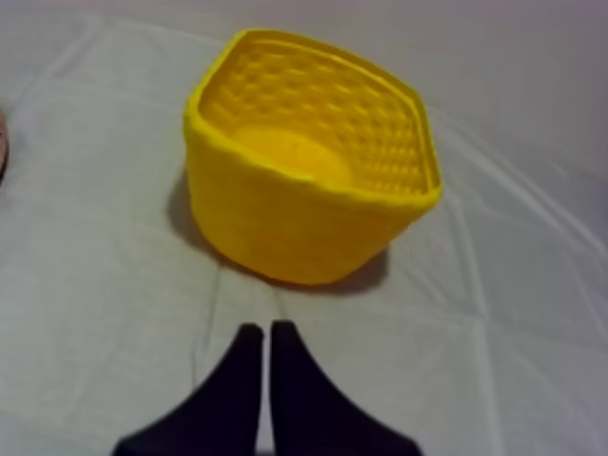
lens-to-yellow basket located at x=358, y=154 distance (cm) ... 45.8
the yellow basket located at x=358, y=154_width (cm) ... 16.0
